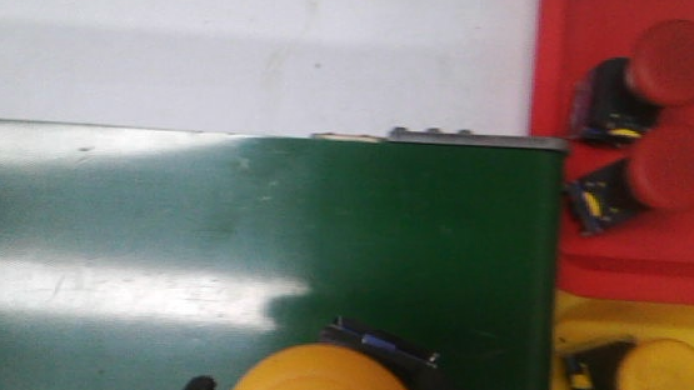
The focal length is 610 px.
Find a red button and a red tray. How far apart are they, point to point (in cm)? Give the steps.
Red button: pixel (672, 63), depth ≈ 25.9 cm
Red tray: pixel (658, 256), depth ≈ 32.8 cm
Offset across the image ≈ 8.7 cm
Depth offset = 32.8 − 25.9 = 6.9 cm
Straight-line distance = √(offset across the image² + depth offset²) = √(8.7² + 6.9²) = 11.1 cm
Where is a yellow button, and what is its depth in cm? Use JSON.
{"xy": [663, 380], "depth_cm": 25.1}
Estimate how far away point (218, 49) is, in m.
0.343
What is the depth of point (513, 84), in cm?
34.0
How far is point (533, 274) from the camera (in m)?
0.262
